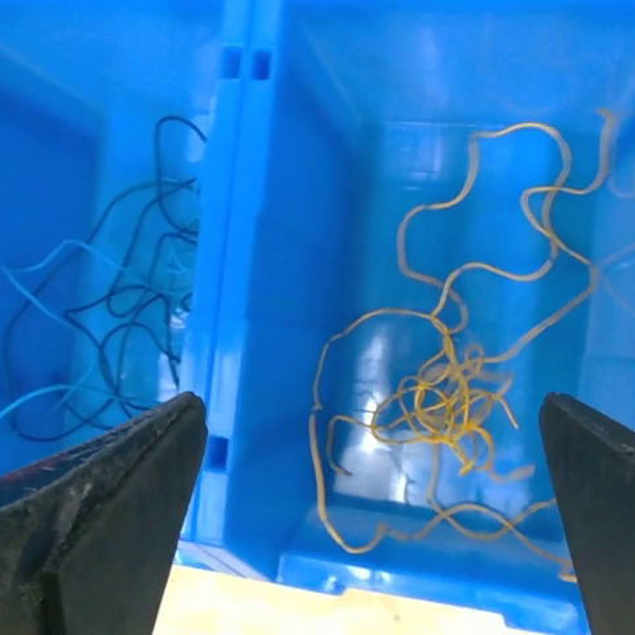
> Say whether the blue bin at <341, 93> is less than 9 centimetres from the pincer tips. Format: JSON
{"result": false}
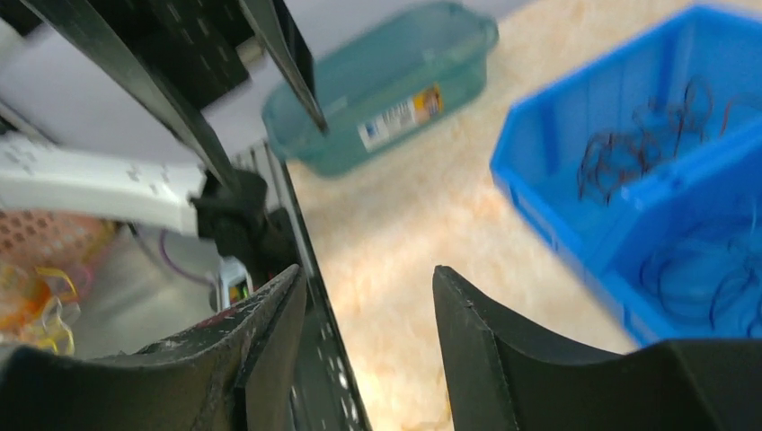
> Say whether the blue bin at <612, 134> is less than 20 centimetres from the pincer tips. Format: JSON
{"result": false}
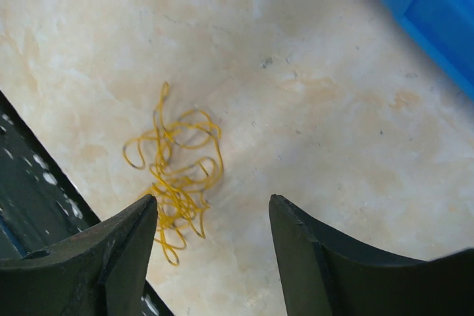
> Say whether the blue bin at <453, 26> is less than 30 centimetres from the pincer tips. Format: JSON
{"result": true}
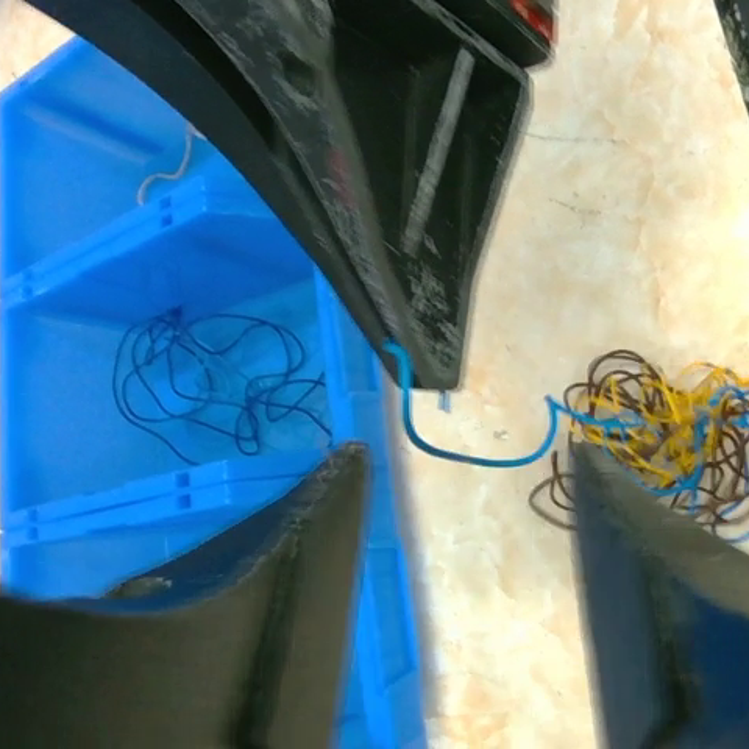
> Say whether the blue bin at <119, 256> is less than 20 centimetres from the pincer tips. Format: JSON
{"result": false}
